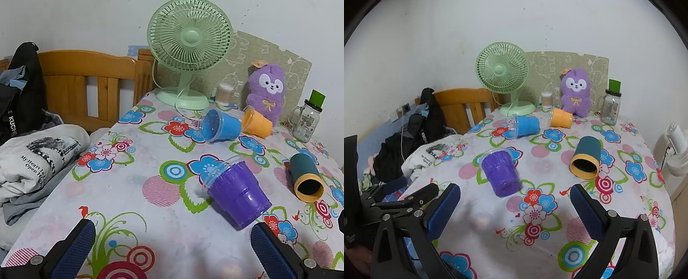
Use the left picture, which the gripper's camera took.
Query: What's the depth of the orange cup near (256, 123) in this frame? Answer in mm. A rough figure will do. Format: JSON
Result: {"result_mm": 450}
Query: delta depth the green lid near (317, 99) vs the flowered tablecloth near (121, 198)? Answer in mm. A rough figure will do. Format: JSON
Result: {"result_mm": 234}
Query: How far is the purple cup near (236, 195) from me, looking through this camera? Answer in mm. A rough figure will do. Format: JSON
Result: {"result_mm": 206}
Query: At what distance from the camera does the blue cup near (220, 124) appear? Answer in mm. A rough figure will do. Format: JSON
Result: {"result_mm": 367}
